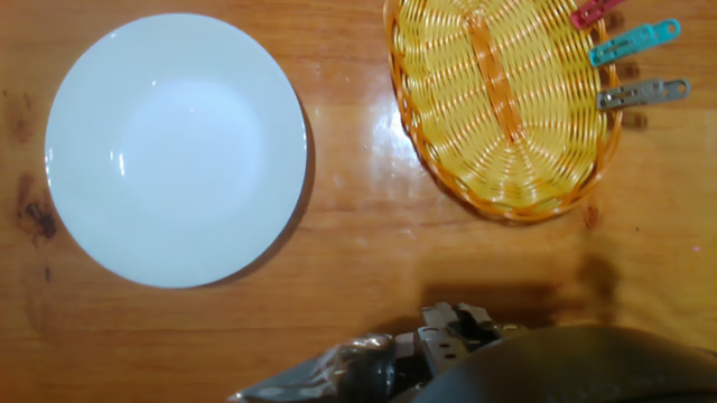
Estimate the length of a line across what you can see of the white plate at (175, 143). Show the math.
Physical span ≈ 20.5 cm
Edge pixels: (45, 151), (306, 151)
Span in pixels = 306 - 45 = 261 px
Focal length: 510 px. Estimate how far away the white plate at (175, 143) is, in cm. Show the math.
Depth = focal length · physical span / span in pixels = 510 · 20.5 / 261 = 40.1 cm
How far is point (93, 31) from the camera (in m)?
0.424
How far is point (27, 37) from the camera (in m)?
0.430
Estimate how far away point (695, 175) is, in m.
0.378
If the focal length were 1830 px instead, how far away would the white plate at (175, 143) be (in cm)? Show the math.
Depth = focal length · physical span / span in pixels = 1830 · 20.5 / 261 = 143.7 cm
